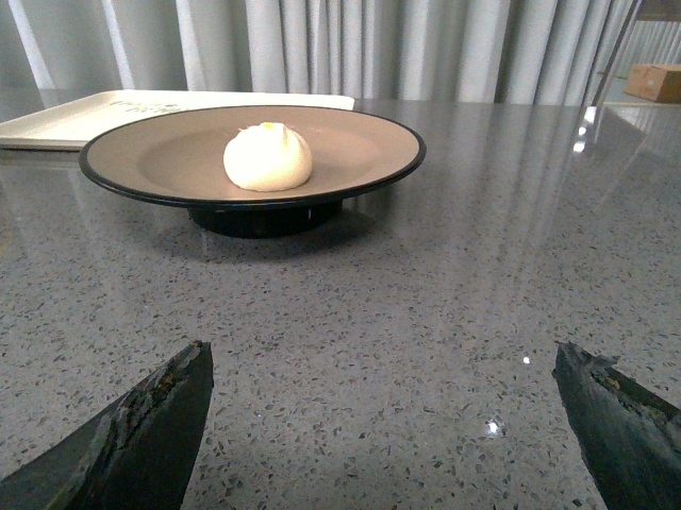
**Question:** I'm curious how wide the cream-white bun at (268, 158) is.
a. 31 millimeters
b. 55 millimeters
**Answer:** b

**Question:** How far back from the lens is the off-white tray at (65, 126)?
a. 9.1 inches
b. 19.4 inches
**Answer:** b

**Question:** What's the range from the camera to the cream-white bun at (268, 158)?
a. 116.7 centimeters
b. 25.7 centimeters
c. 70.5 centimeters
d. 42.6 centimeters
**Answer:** b

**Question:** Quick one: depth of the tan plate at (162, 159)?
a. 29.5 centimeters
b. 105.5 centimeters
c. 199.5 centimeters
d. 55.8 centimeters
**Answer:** a

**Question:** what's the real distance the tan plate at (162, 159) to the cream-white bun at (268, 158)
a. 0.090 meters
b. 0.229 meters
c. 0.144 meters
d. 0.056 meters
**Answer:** a

